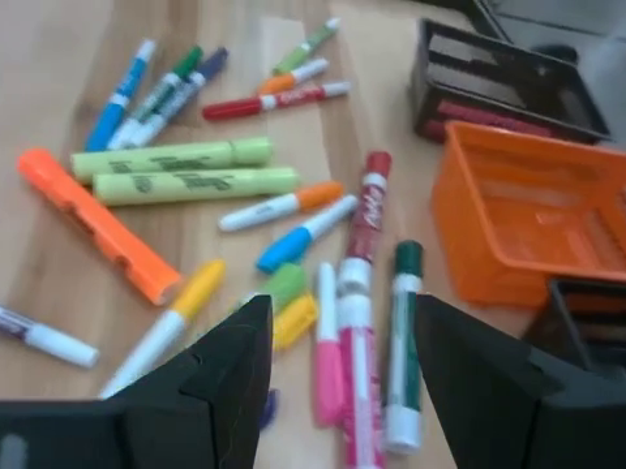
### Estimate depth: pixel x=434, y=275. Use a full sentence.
Pixel x=434, y=275 has a depth from the camera of 26.8 cm.

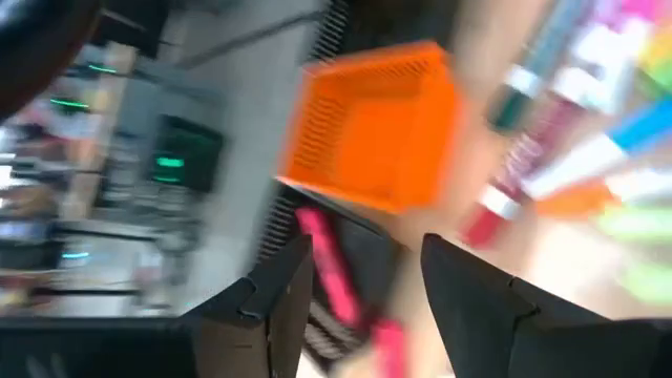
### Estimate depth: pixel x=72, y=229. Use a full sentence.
Pixel x=72, y=229 has a depth from the camera of 270.8 cm.

